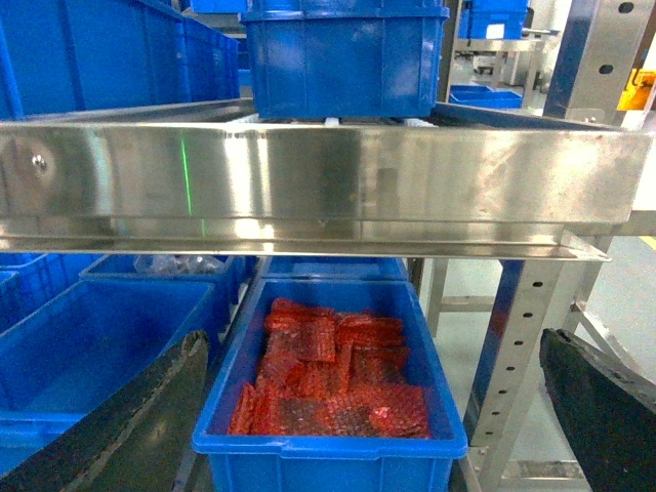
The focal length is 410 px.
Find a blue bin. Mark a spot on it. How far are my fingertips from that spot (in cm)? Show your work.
Where the fingertips would meet: at (372, 348), depth: about 10.1 cm
Blue bin: at (247, 463), depth: about 51.6 cm
Ahead = object depth - fingertip depth = 51.6 - 10.1 = 41.5 cm
Right of the fingertips: about -12.0 cm
Down from the fingertips: about 24.0 cm
Straight-line distance = sqrt(ahead^2 + right^2 + down^2) = sqrt(41.5^2 + (-12.0)^2 + 24.0^2) = 49.4 cm
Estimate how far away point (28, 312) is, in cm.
101.5
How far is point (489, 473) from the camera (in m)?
0.71
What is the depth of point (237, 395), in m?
0.65
